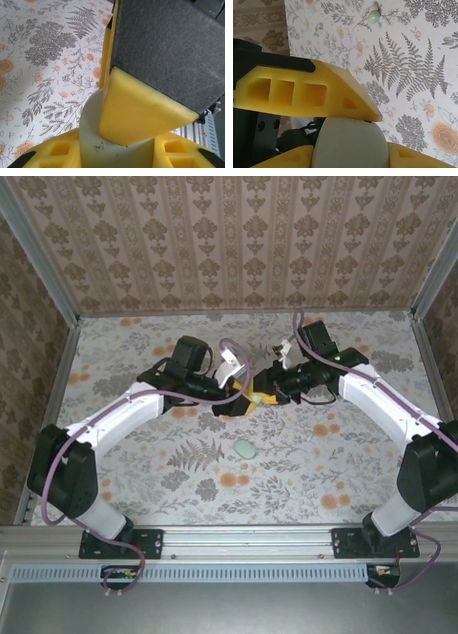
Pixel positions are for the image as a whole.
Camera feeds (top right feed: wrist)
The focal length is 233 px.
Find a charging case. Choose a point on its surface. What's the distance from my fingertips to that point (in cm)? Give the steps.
Where the fingertips would meet: pixel (347, 156), depth: about 9.3 cm
Charging case: pixel (345, 145), depth: about 7.6 cm
Ahead = object depth - fingertip depth = 7.6 - 9.3 = -1.7 cm
Right of the fingertips: about -0.1 cm
Down from the fingertips: about -1.0 cm
Total distance = sqrt(ahead^2 + right^2 + down^2) = sqrt((-1.7)^2 + (-0.1)^2 + (-1.0)^2) = 2.0 cm
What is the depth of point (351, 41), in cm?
42.2
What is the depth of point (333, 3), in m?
0.438
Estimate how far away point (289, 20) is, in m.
0.635
